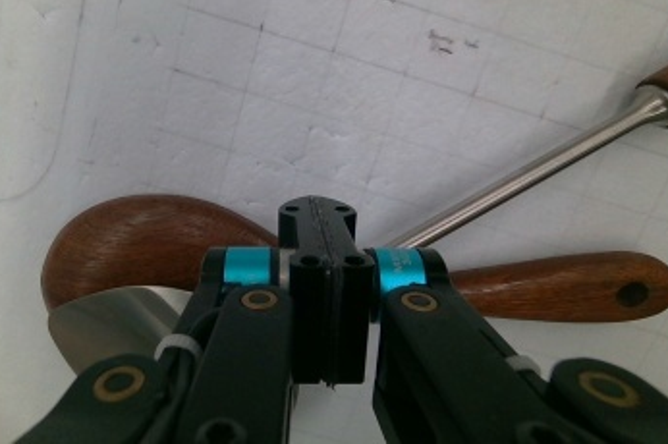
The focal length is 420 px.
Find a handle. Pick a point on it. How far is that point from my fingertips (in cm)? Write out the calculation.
Where the fingertips would meet: at (308, 239), depth: about 11.4 cm
Handle: at (601, 286), depth: about 13.4 cm
Ahead = object depth - fingertip depth = 13.4 - 11.4 = 2.0 cm
Right of the fingertips: about 9.7 cm
Down from the fingertips: about 1.7 cm
Total distance = sqrt(ahead^2 + right^2 + down^2) = sqrt(2.0^2 + 9.7^2 + 1.7^2) = 10.0 cm
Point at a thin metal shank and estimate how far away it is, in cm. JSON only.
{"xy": [651, 109], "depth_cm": 12.2}
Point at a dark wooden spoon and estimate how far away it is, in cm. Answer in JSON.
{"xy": [138, 242], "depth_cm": 13.6}
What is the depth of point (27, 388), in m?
0.166
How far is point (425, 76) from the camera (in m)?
0.132
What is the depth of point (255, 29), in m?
0.130
